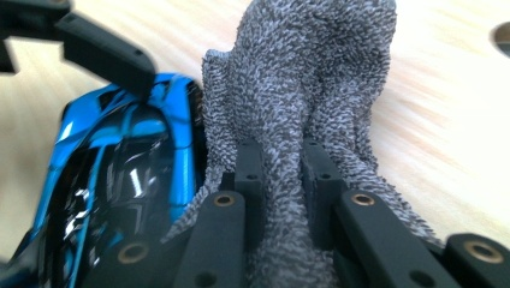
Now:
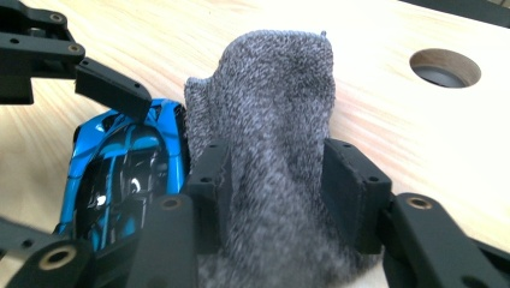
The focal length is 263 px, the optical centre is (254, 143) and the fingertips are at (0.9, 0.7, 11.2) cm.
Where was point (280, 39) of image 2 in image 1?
out of view
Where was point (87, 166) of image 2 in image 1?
[71, 154]
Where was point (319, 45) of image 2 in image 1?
[375, 3]
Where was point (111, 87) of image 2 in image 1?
[103, 53]
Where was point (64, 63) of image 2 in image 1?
[47, 19]
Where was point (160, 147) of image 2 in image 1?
[166, 134]
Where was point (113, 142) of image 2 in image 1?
[108, 125]
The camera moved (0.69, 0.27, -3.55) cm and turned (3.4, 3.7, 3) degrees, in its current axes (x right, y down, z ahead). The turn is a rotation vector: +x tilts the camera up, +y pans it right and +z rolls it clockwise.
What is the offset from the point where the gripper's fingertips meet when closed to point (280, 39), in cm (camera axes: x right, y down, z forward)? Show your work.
Same point in image 1: out of view, so can't triangulate
Estimated depth ≈ 13.0 cm
Right of the camera = (x - centre x) * depth / focal length = (280 - 254) * 13.0 / 263 = 1.3 cm
Down from the camera = (y - centre y) * depth / focal length = (39 - 143) * 13.0 / 263 = -5.1 cm
Offset = (right, down, depth) - fingertips = (1.3, -5.1, 13.0) - (0.9, 0.7, 11.2) = (0.4, -5.8, 1.8) cm
If I closed now, would that point be between the fingertips? no
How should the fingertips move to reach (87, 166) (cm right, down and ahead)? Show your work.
Same point in image 1: (71, 154)
Lens distortion: small
Without the rotation = (71, 154) rotated by (-3.4, -3.7, -3) degrees = (45, 181)
Disparity in x = 45 - 87 = -42 px
Pixels from centre = 45 - 254 = -209 px
Depth = (focal length * move right - pixels from centre * move ahead) / disparity = (263 * 0.69 - (-209) * (-3.55)) / (-42) = (181.47 - 741.95) / (-42) = -560.48 / (-42) = 13.3 cm
Right of the camera = (x - centre x) * depth / focal length = (87 - 254) * 13.3 / 263 = -8.4 cm
Down from the camera = (y - centre y) * depth / focal length = (166 - 143) * 13.3 / 263 = 1.2 cm
Offset = (right, down, depth) - fingertips = (-8.4, 1.2, 13.3) - (0.9, 0.7, 11.2) = (-9.3, 0.5, 2.1) cm
If I closed now, would that point be between the fingertips? no
